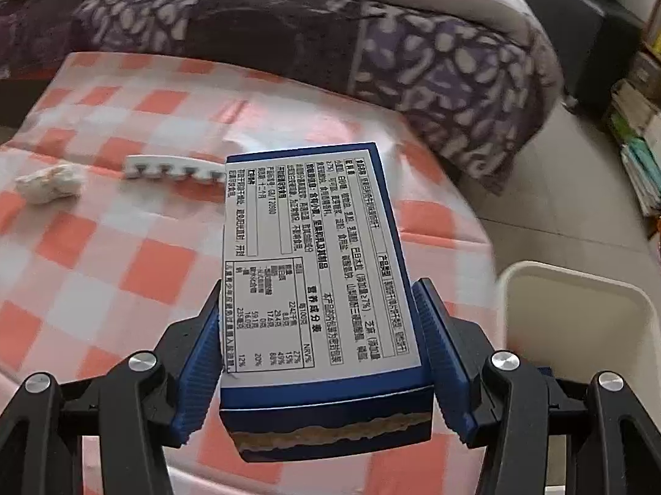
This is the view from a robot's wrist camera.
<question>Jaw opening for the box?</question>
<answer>5.7 cm</answer>
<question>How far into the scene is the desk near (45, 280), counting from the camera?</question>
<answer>27.5 cm</answer>
